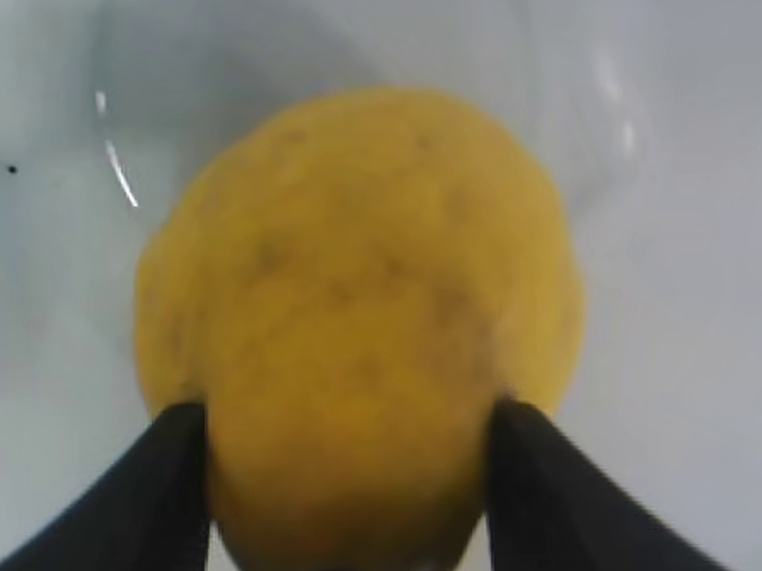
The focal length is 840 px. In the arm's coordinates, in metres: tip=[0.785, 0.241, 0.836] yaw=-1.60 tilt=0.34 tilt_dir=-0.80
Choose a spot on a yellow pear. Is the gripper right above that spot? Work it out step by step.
Yellow pear: at (360, 358)
Going straight down, the gripper lands at: (350, 465)
Error right in the picture ~ -0.004 m
Error up in the picture ~ 0.021 m
Picture right, in the arm's axes = (cos(yaw), sin(yaw)) = (cos(-1.60), sin(-1.60)) = (-0.029, -1.000)
Picture up, in the arm's axes = (-sin(yaw), cos(yaw)) = (1.000, -0.029)
Move = error right * picture right + error up * picture up = -0.004 * (-0.029, -1.000) + 0.021 * (1.000, -0.029) = (0.021, 0.003) m
Goal = tip + move = (0.785, 0.241) + (0.021, 0.003) = (0.806, 0.244) m
Distance to move = sqrt(0.021**2 + 0.003**2) = 0.021 m
Lined up (within 0.02 m)? 0.021 >= 0.02, so no
